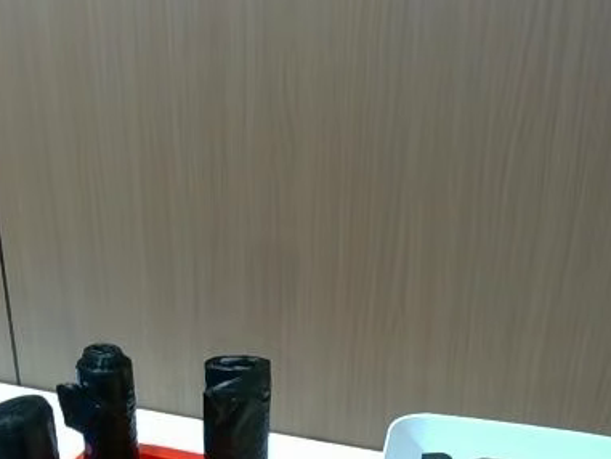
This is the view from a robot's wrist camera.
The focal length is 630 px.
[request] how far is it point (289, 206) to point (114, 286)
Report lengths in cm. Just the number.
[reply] 21.4
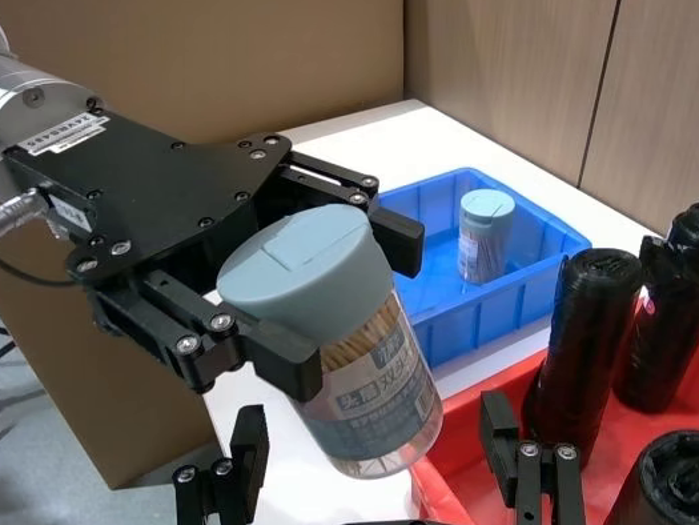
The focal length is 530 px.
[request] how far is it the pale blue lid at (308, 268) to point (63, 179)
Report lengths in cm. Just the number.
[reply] 9.8
